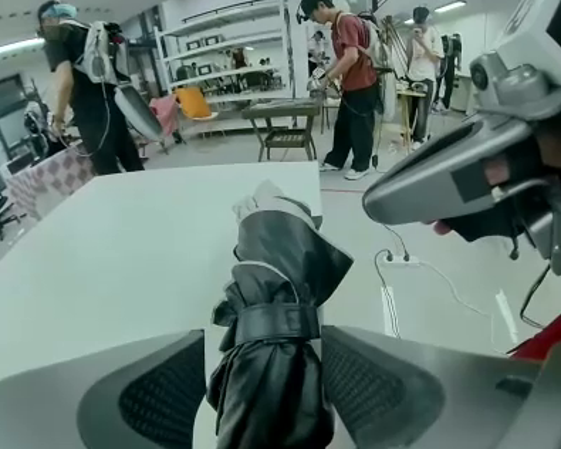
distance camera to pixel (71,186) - 1.02 meters.
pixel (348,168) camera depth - 2.16 meters.
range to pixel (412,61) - 1.82 meters.
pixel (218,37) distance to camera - 2.47 meters.
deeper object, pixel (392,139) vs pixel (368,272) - Pixel (392,139).
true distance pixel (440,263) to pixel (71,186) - 2.41 meters.
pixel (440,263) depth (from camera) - 1.18 meters.
